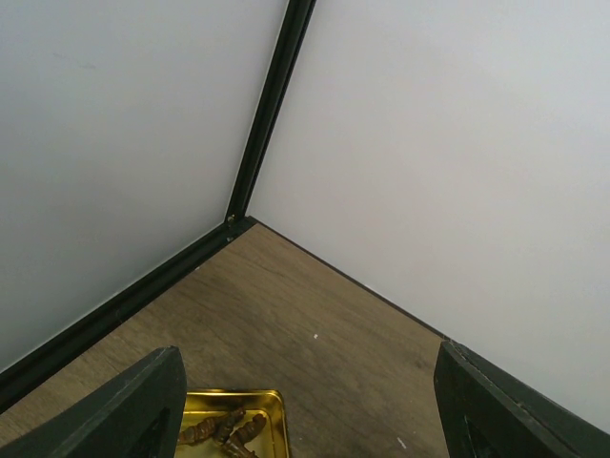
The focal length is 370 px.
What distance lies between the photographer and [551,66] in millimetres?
475

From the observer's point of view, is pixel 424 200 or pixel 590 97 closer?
pixel 590 97

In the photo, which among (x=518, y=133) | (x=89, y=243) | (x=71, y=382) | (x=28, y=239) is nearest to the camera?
(x=28, y=239)

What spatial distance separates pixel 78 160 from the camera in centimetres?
36.8

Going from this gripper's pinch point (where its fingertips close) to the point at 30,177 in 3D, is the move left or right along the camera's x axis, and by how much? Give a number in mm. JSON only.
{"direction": "left", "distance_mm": 250}

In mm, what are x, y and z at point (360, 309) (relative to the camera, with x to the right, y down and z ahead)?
(91, 135, 654)

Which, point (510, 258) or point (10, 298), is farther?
point (510, 258)

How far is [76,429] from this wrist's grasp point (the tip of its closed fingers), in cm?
5.3

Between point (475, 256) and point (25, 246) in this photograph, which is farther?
point (475, 256)

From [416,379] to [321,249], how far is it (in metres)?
0.29

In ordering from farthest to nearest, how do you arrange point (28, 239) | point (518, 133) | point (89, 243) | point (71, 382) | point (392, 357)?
point (392, 357) > point (518, 133) > point (89, 243) > point (71, 382) > point (28, 239)

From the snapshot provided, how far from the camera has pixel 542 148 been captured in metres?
0.52

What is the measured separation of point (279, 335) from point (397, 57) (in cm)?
44.1

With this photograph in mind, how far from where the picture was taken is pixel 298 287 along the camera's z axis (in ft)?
2.10

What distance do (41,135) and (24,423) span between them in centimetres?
27.4

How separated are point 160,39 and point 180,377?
38.7cm

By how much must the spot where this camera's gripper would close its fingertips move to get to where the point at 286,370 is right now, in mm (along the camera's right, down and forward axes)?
(-31, 153, 410)

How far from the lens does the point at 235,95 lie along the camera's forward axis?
1.848 feet

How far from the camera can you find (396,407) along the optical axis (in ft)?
1.71

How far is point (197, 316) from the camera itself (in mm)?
522

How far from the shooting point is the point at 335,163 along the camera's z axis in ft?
2.14

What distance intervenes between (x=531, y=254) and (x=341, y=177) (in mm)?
328

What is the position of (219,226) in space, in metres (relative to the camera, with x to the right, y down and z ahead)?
(-0.180, -0.011, 0.754)

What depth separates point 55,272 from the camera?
42.0 cm

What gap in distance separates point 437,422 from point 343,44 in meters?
0.57

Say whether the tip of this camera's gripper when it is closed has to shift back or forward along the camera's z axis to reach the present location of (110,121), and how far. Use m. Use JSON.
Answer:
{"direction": "forward", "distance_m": 0.283}

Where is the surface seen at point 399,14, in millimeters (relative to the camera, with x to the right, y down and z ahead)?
(128, -305, 520)
